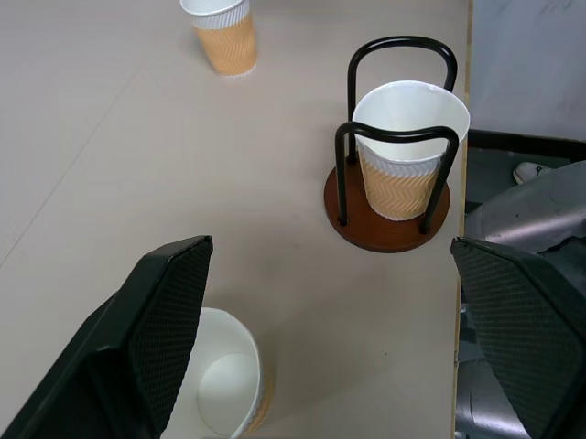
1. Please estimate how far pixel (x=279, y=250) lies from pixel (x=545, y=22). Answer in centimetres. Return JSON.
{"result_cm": 77.7}
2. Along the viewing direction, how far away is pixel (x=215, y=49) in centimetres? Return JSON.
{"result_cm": 39.0}
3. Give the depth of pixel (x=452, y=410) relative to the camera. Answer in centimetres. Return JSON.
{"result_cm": 23.2}
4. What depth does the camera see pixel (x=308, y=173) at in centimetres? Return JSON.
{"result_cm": 33.9}
